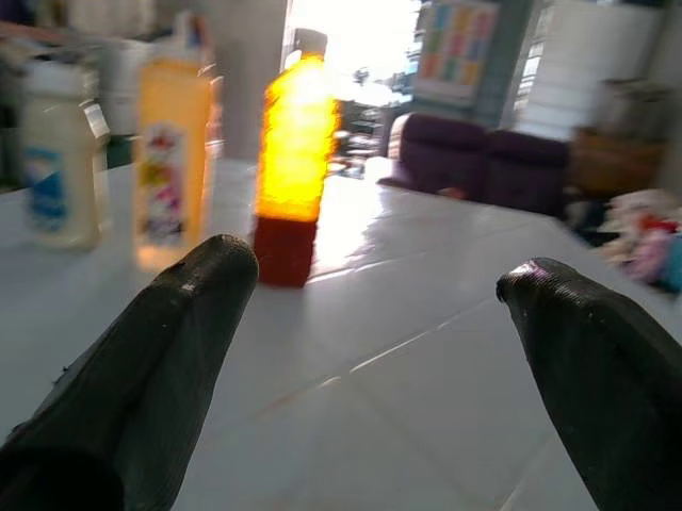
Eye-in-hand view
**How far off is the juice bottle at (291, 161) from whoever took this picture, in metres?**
about 0.319 metres

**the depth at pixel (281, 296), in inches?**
about 12.9 inches

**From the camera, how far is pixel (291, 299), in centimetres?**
about 32.6 centimetres

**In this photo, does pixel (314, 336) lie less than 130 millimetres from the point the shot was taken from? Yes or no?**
no

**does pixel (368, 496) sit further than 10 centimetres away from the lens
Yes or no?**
yes

